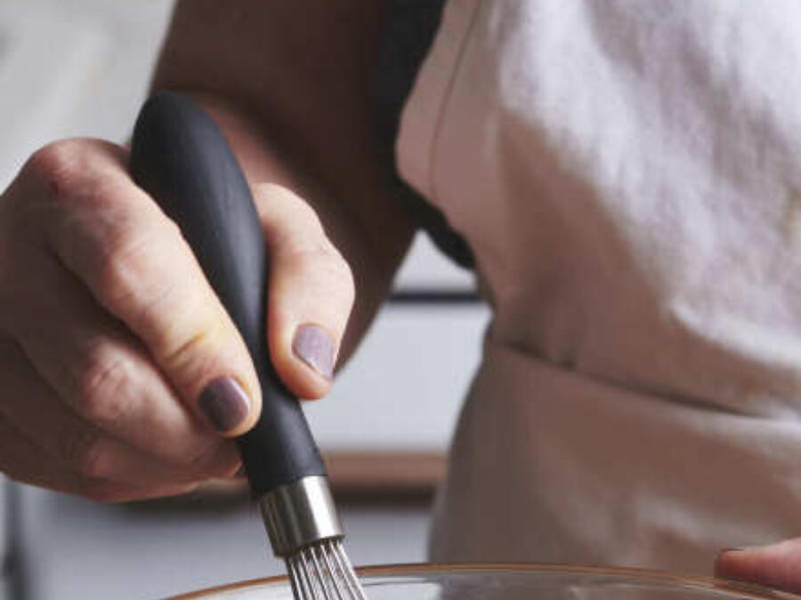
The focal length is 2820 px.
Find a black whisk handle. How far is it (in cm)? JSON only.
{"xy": [228, 265], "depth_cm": 78.9}
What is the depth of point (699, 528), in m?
1.037
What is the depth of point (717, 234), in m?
1.013
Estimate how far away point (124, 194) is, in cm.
80.3
